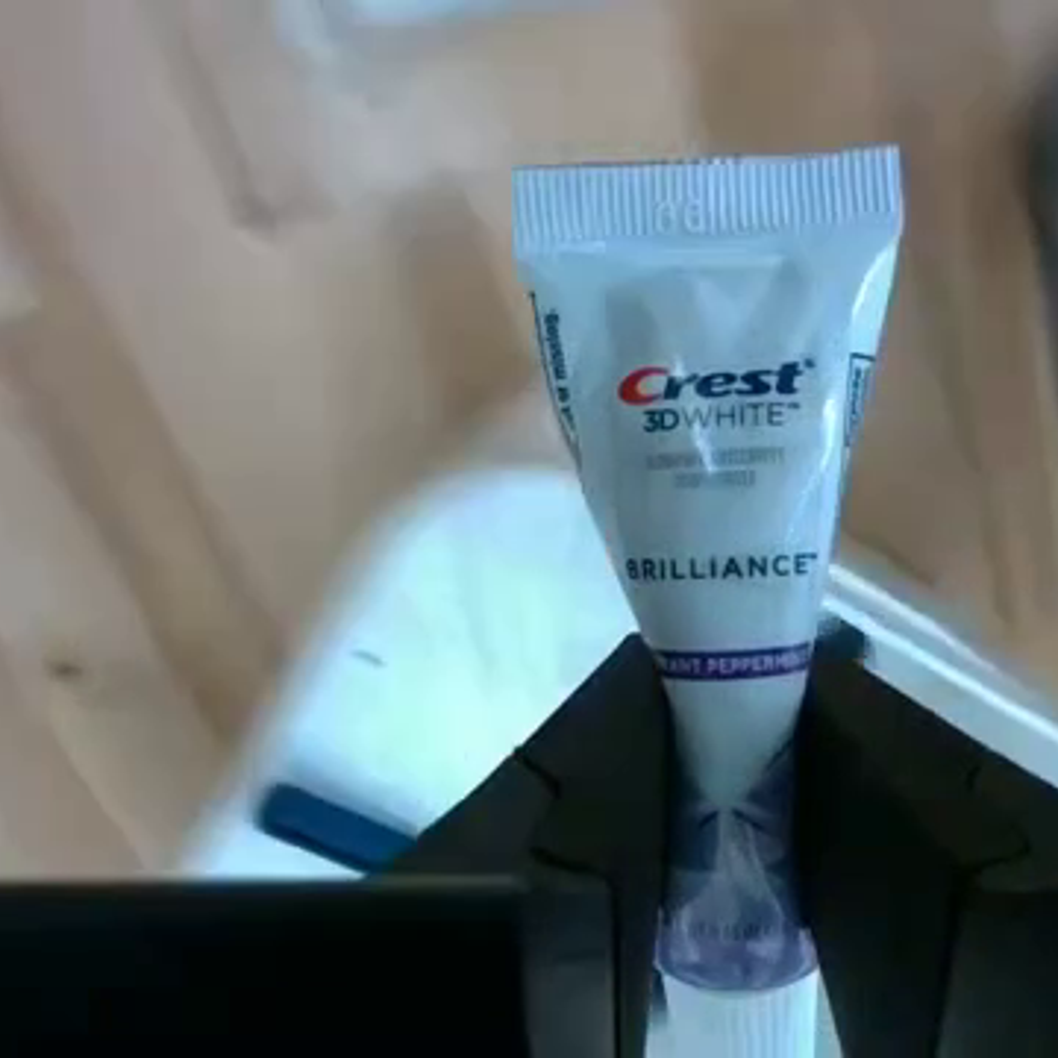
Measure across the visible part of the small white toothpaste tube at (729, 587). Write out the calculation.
True span ~ 7.7 cm
Endpoints: (704, 161), (754, 988)
Apparent span = sqrt((754 - 704)**2 + (988 - 161)**2) = 829 px
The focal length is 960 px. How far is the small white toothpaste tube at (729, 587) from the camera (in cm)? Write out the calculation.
Depth = focal length * true span / apparent span = 960 * 7.7 / 829 = 8.9 cm
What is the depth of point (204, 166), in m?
0.176
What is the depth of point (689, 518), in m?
0.087
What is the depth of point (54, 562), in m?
0.202
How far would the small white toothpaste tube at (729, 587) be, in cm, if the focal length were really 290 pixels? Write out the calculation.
Depth = focal length * true span / apparent span = 290 * 7.7 / 829 = 2.7 cm
